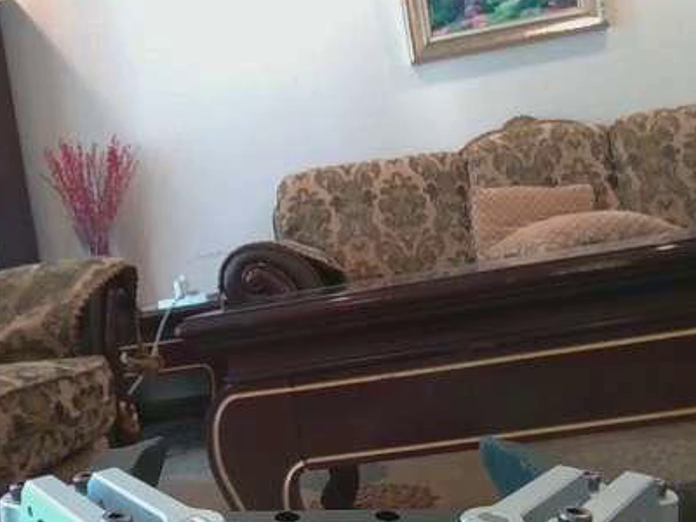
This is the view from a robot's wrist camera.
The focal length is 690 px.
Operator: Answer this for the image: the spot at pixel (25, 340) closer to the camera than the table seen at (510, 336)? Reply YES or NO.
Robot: NO
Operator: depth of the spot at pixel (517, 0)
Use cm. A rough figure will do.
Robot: It's roughly 301 centimeters from the lens.
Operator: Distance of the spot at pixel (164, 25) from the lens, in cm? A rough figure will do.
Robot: 308 centimeters, roughly.
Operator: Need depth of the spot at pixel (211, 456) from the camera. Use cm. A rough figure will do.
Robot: I'd estimate 85 centimeters.
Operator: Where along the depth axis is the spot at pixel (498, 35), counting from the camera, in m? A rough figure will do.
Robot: Somewhere near 3.01 meters.
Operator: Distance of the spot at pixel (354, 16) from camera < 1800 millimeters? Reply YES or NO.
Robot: NO
